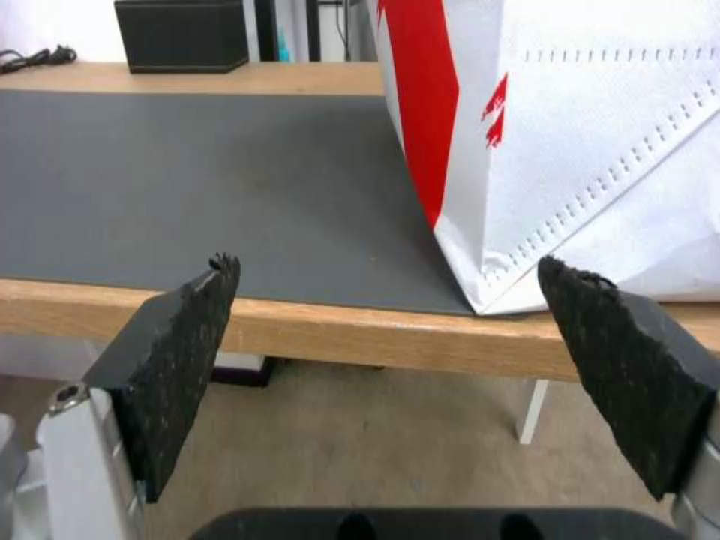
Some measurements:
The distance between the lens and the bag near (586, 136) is 7.1 in.
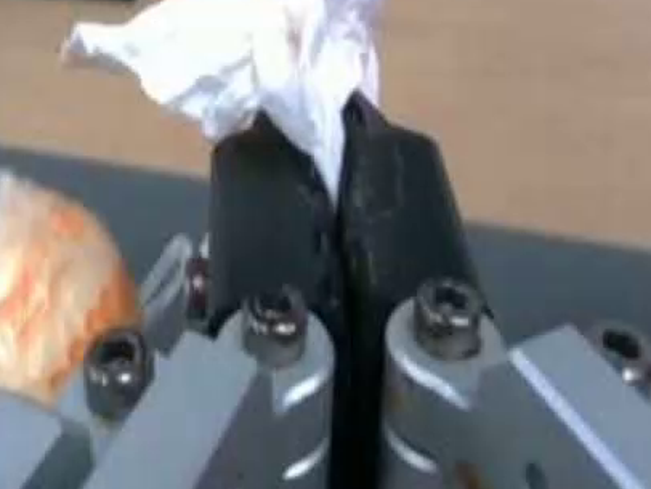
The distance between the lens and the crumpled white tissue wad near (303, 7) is 4.9 in.
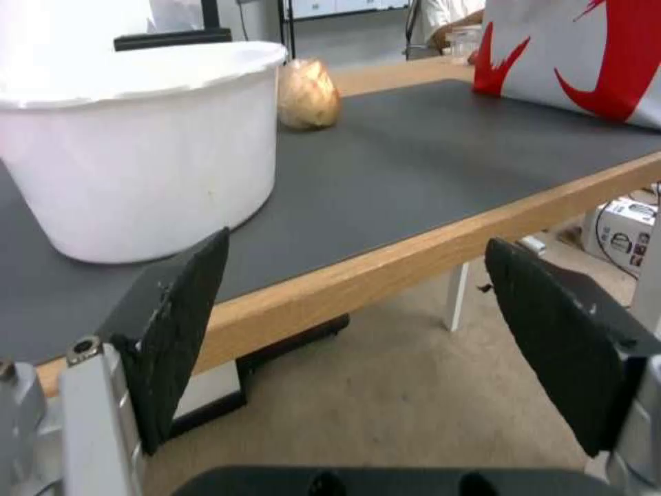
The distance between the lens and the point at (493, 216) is 11.9 in.
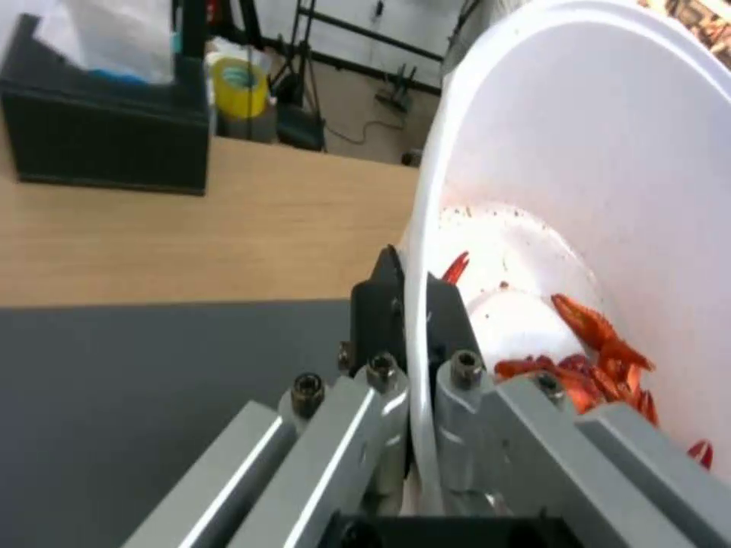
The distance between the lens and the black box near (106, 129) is 16.9 in.
